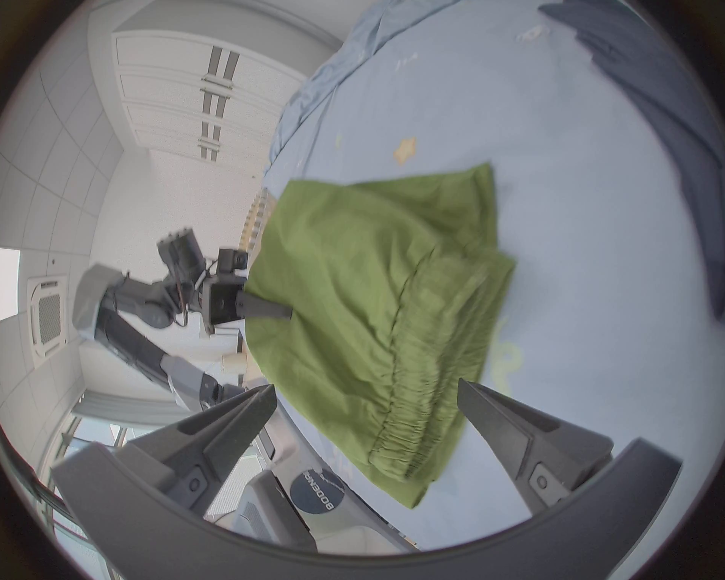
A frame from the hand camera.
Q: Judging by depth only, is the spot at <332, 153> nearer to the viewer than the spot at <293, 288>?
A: No.
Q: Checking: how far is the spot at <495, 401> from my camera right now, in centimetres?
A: Around 6 centimetres.
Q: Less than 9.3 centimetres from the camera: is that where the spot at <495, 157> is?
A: No.
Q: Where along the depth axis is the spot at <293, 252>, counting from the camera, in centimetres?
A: Around 19 centimetres.
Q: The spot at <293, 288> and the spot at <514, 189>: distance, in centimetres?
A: Around 22 centimetres.
